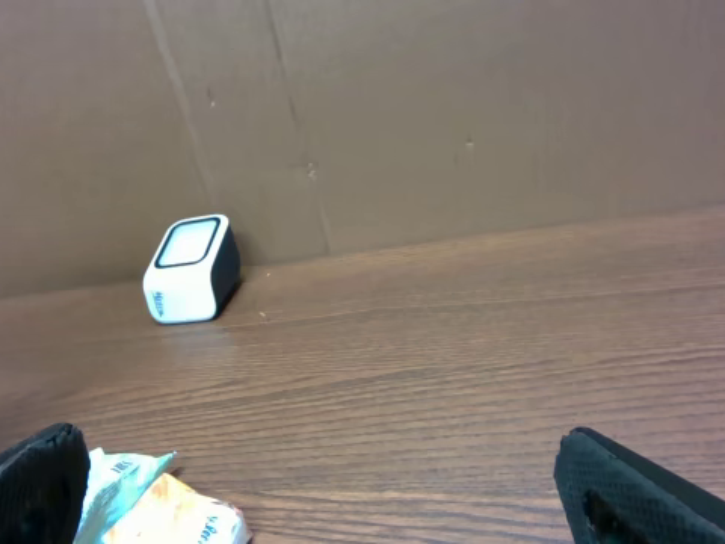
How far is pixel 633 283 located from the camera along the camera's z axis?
46.3 centimetres

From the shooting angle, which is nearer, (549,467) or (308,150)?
(549,467)

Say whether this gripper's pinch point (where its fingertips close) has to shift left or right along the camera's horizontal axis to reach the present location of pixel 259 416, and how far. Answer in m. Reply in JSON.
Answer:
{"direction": "left", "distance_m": 0.077}

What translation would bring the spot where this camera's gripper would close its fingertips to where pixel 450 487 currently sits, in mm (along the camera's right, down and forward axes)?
(60, 96, 207)

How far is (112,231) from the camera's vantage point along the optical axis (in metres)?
0.71

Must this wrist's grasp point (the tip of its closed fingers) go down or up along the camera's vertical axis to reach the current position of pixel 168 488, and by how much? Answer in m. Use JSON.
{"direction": "down", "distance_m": 0.103}

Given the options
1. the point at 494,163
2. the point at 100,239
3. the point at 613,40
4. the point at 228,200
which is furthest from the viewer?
the point at 100,239

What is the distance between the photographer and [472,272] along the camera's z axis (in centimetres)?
54.0

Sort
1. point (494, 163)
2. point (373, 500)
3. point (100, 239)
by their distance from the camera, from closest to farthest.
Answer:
point (373, 500)
point (494, 163)
point (100, 239)

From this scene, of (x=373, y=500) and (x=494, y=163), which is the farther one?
(x=494, y=163)

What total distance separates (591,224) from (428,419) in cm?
36.0

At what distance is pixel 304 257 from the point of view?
68.1 centimetres

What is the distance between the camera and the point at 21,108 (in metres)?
0.63

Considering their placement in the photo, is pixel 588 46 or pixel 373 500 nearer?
pixel 373 500

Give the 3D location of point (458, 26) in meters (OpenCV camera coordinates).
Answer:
(0.101, -0.260, 0.525)

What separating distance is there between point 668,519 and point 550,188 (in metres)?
0.57

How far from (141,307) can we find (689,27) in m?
0.69

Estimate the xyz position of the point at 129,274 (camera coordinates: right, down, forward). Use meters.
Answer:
(-0.365, 0.004, 0.739)

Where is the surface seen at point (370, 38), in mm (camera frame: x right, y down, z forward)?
(8, -258, 540)

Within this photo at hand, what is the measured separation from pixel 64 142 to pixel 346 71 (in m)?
0.41

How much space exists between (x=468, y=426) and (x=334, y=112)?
0.40 metres

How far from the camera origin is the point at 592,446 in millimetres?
86

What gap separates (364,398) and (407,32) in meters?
0.39

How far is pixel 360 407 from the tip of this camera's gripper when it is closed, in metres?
0.29

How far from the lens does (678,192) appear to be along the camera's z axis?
0.58 m

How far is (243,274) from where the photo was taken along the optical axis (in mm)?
661

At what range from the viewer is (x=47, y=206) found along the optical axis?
27.66 inches
